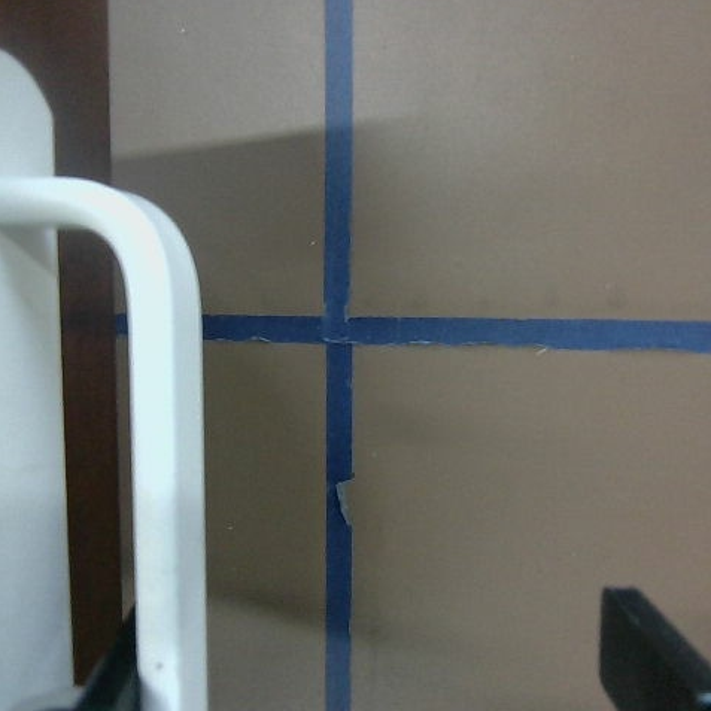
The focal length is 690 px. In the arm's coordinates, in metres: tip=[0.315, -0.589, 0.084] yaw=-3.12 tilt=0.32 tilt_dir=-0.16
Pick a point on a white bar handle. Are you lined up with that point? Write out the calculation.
White bar handle: at (149, 248)
Going straight down, the gripper lands at: (444, 513)
Gap right in the picture ≈ -0.024 m
Gap up in the picture ≈ 0.079 m
Picture right, in the arm's axes = (cos(yaw), sin(yaw)) = (cos(-3.12), sin(-3.12)) = (-1.000, -0.022)
Picture up, in the arm's axes = (-sin(yaw), cos(yaw)) = (0.022, -1.000)
Move = gap right · picture right + gap up · picture up = -0.024 · (-1.000, -0.022) + 0.079 · (0.022, -1.000) = (0.026, -0.078) m
Goal = tip + move = (0.315, -0.589) + (0.026, -0.078) = (0.341, -0.667) m
Distance to move = √(0.026² + (-0.078)²) = 0.082 m
Lined up (within 0.02 m)? 0.082 ≥ 0.02, so no
